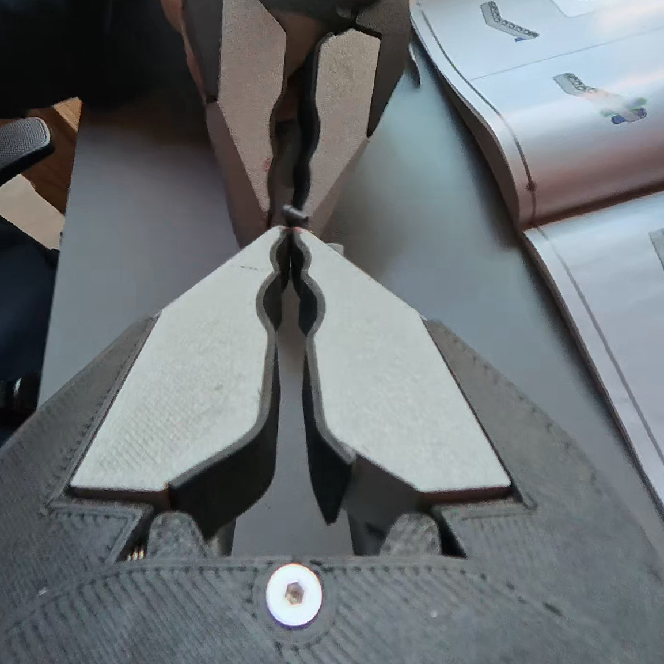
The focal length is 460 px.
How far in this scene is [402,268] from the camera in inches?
8.16

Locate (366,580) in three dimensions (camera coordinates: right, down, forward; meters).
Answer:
(0.003, 0.027, 0.056)

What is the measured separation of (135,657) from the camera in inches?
1.89

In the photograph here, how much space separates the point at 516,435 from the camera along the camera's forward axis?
78mm

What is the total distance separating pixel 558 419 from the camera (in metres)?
0.173

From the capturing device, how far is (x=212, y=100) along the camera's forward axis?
15.6 cm

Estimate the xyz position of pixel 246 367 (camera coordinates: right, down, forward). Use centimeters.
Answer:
(-1.6, 0.6, 8.4)

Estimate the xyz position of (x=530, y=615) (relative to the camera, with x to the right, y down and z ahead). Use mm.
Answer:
(20, 29, 55)

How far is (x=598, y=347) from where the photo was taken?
0.566 feet

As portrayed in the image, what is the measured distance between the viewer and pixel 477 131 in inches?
8.47

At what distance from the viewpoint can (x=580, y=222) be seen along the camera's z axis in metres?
0.191

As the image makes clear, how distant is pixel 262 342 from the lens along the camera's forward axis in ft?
0.300
